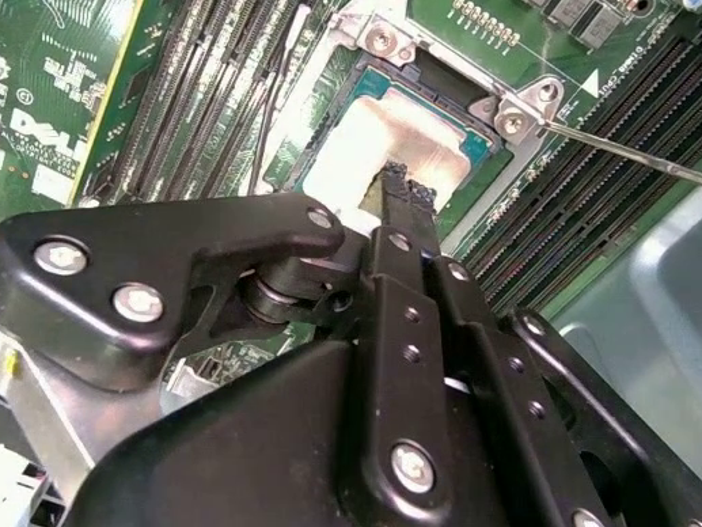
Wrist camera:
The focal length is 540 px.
the depth at the spot at [71, 349]? Answer in cm. A rough figure will do. Leave out the unit.
7

Need the closer of the spot at [699, 304] and the spot at [575, 265] to the camera.
spot at [699, 304]

Kindly provide the distance between the spot at [71, 349] and the spot at [508, 370]. Answer in cm. A rough figure will do. Leave out the unit.
7

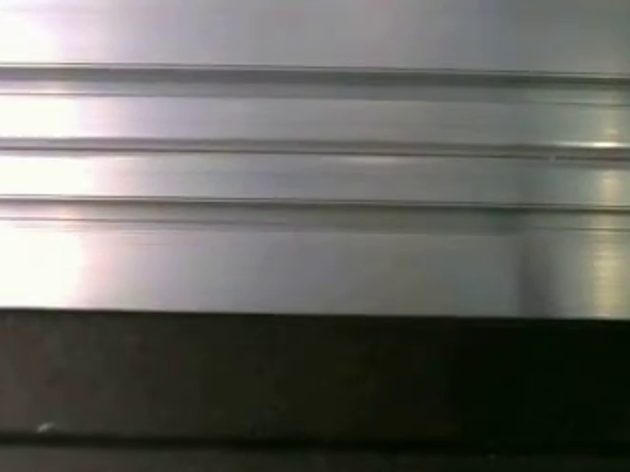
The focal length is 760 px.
the depth at the spot at [505, 126]? Answer in cm. A rough figure will do. Leave out the unit.
23

Kindly provide the distance between the spot at [353, 56] and the spot at [8, 273]. Answer in cm. A rough figure will do. Leave out the unit.
12

